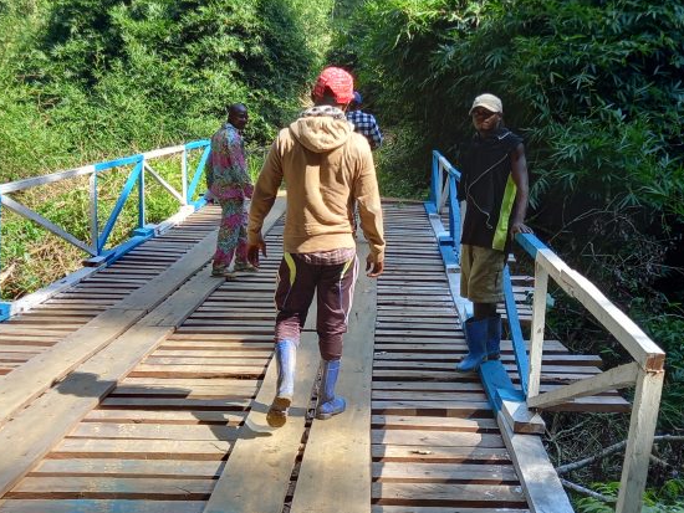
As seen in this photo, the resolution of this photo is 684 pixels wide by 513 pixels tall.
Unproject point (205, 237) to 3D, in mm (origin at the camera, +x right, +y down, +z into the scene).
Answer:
(-1638, -217, 9298)

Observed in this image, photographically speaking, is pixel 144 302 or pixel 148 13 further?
pixel 148 13

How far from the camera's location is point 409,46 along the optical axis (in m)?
10.8

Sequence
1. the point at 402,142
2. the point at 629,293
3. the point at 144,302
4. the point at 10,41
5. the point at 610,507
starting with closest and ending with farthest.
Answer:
the point at 610,507 < the point at 144,302 < the point at 629,293 < the point at 402,142 < the point at 10,41

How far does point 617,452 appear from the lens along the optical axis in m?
4.94

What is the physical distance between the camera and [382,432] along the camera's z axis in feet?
12.2

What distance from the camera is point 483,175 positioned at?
418 centimetres

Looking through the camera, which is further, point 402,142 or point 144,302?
point 402,142

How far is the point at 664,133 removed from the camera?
793cm

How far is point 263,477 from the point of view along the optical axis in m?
3.14

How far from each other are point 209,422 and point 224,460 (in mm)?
452

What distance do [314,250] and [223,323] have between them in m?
2.34

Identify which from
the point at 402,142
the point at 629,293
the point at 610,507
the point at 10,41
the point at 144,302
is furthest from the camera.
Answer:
the point at 10,41

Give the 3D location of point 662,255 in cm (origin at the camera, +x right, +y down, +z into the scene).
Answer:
(322, -1, 774)

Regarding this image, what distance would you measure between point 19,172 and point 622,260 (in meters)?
8.53

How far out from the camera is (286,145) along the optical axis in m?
3.58

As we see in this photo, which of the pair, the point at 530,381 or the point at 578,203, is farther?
the point at 578,203

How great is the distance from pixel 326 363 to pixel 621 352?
4376mm

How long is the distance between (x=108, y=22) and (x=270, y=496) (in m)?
16.7

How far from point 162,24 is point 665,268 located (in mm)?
12869

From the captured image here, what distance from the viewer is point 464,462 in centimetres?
340

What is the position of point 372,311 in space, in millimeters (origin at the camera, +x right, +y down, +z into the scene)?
(238, 430, 5982)

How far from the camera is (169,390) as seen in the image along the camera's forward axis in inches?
167
